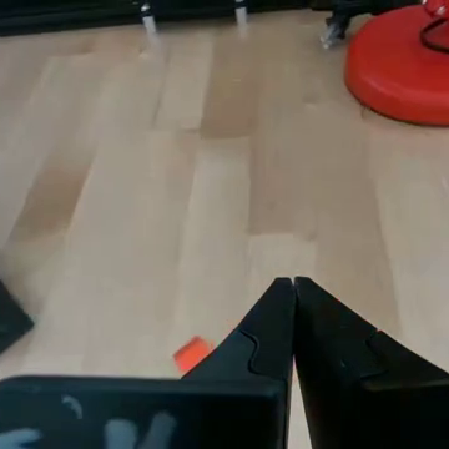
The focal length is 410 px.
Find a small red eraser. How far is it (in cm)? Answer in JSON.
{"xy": [197, 348], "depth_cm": 24.3}
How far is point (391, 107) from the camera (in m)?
0.33
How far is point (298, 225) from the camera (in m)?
0.29
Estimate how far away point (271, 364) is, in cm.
6.2
